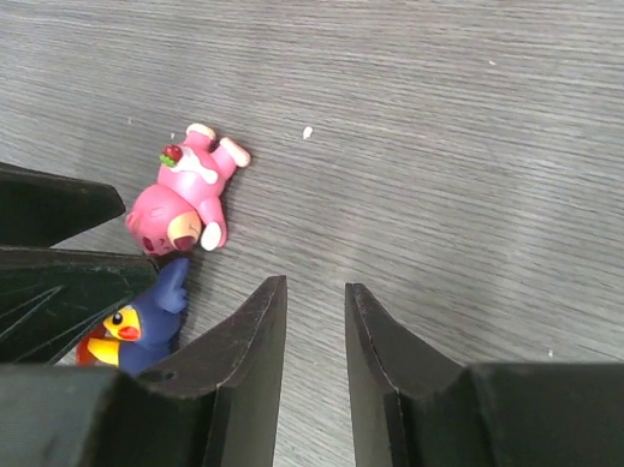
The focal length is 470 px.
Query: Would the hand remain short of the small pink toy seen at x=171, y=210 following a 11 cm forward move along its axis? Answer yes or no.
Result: No
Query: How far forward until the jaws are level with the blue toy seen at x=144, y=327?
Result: Something like 2.0 cm.
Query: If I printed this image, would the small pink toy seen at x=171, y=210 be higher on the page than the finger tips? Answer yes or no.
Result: Yes.
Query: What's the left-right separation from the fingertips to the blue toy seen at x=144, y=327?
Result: Maybe 7.5 cm to the left.
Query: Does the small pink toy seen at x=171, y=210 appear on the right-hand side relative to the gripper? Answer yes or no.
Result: No
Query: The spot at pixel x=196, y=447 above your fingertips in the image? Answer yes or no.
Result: No.
